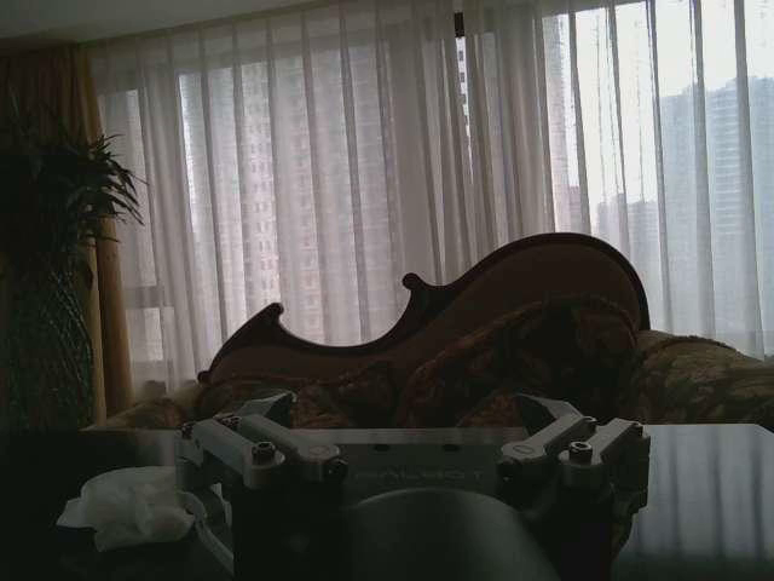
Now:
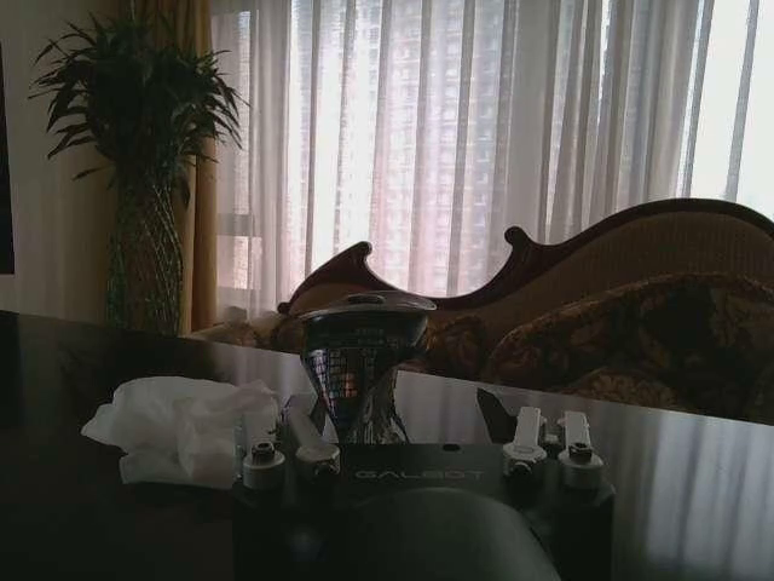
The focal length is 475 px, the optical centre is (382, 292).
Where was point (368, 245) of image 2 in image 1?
[279, 305]
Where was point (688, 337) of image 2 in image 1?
[561, 352]
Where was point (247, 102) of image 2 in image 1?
[144, 180]
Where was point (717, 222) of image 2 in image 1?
[571, 252]
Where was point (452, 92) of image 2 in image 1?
[345, 159]
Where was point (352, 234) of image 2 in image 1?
[263, 295]
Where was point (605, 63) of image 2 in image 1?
[469, 121]
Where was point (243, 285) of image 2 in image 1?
[159, 356]
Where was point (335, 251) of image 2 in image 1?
[249, 313]
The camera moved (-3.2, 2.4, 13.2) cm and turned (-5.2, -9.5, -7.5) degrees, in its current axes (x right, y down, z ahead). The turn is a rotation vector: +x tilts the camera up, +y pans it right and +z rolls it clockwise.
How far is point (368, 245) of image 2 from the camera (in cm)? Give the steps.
Same point in image 1: (279, 305)
Lens distortion: small
Without the rotation = (279, 305) rotated by (5.2, 9.5, 7.5) degrees = (361, 254)
Disparity in y = 254 − 245 = 9 px, too small to triangulate
Depth ≈ 177.1 cm
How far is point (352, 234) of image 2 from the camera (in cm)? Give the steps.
Same point in image 1: (263, 295)
Lens distortion: small
Without the rotation = (263, 295) rotated by (5.2, 9.5, 7.5) degrees = (347, 242)
Disparity in y = 242 − 234 = 8 px, too small to triangulate
Depth ≈ 239.2 cm
